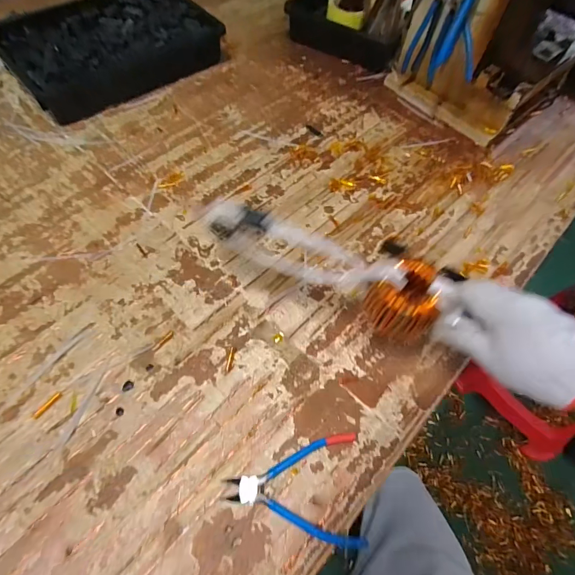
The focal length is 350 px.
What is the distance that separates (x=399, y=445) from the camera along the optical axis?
15.48 inches

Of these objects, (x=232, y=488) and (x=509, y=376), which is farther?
(x=232, y=488)

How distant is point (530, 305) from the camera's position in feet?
1.06

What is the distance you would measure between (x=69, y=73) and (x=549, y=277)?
1899 millimetres

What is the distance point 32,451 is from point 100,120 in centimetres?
56.0

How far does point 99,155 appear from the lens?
609 mm

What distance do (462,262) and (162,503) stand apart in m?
0.50

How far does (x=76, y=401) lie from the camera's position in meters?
0.40

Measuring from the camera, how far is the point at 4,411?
0.39 metres

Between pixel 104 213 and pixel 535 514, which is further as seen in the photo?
pixel 535 514

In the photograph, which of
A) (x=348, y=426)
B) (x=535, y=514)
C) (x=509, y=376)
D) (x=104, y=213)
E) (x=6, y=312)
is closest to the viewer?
(x=509, y=376)

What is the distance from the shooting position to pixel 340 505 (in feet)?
1.17

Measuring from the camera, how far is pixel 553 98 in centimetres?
77.4

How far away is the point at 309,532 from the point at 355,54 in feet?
3.05

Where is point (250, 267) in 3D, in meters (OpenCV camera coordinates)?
(-0.053, -0.026, 0.510)

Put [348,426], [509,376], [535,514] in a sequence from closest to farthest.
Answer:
[509,376], [348,426], [535,514]

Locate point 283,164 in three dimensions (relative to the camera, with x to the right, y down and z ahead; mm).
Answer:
(-8, -207, 626)

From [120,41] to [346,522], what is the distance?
842mm

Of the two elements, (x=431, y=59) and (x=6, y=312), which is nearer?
(x=6, y=312)

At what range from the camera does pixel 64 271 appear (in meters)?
0.49

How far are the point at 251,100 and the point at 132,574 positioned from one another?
29.50 inches

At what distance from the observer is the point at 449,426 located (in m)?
1.12

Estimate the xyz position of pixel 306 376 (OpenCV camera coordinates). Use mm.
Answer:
(23, 110, 429)
